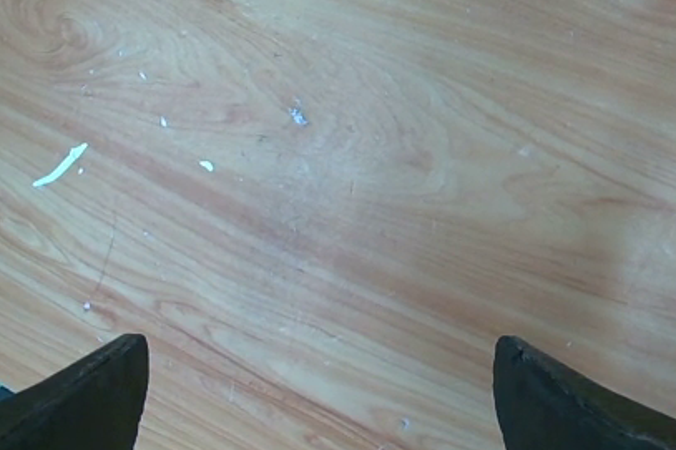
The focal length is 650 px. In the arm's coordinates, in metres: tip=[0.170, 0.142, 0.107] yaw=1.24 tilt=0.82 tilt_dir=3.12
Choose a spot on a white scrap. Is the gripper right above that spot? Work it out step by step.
White scrap: at (53, 176)
Spot straight below the gripper: (385, 293)
Error right in the picture: about -0.149 m
Error up in the picture: about 0.044 m
Picture right, in the arm's axes = (cos(yaw), sin(yaw)) = (cos(1.24), sin(1.24)) = (0.325, 0.946)
Picture up, in the arm's axes = (-sin(yaw), cos(yaw)) = (-0.946, 0.325)
Move = error right * picture right + error up * picture up = -0.149 * (0.325, 0.946) + 0.044 * (-0.946, 0.325) = (-0.090, -0.127) m
Goal = tip + move = (0.170, 0.142) + (-0.090, -0.127) = (0.080, 0.015) m
Distance to move = sqrt((-0.090)^2 + (-0.127)^2) = 0.156 m
Lined up (within 0.02 m)? 0.156 >= 0.02, so no
